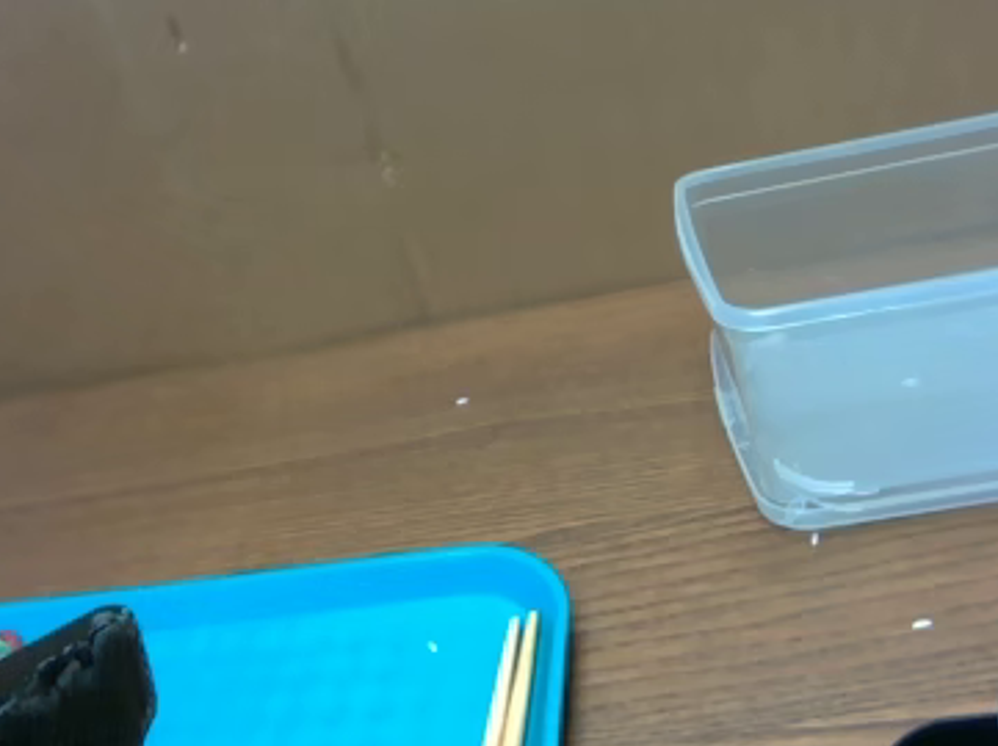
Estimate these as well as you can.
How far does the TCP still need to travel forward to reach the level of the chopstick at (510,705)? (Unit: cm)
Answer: 16.0 centimetres
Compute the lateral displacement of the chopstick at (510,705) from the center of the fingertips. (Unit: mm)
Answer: left: 23 millimetres
